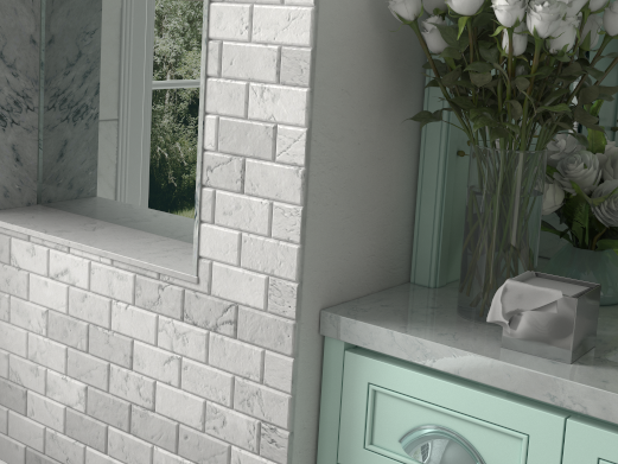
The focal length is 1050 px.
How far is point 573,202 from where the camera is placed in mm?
1994

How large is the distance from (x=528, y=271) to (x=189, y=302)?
0.62 metres

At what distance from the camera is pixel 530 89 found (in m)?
1.72

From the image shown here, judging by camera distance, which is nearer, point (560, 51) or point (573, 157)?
point (560, 51)

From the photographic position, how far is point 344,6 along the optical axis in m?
1.78

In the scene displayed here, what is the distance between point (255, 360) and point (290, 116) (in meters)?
0.44

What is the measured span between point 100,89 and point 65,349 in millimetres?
579

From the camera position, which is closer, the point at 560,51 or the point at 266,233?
the point at 560,51

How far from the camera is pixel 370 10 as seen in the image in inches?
72.6

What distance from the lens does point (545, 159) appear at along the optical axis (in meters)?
1.83

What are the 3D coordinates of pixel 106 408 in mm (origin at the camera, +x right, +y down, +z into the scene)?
(-417, 363, 2160)

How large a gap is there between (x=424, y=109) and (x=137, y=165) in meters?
0.65

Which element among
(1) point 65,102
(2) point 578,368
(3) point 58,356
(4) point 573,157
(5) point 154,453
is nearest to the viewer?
(2) point 578,368

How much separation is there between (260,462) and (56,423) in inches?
22.7

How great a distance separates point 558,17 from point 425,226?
56 centimetres

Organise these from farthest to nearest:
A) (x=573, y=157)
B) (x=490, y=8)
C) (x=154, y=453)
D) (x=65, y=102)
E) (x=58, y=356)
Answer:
(x=65, y=102) > (x=58, y=356) > (x=154, y=453) > (x=573, y=157) > (x=490, y=8)

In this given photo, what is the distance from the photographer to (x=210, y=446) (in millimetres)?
1990

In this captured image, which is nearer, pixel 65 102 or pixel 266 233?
pixel 266 233

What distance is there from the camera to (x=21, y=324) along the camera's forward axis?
2.30 metres

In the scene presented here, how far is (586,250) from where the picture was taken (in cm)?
204

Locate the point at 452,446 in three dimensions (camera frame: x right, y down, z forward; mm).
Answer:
(229, 344, 1745)

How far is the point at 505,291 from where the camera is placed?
172 cm

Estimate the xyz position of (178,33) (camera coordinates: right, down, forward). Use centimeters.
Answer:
(-27, -41, 215)
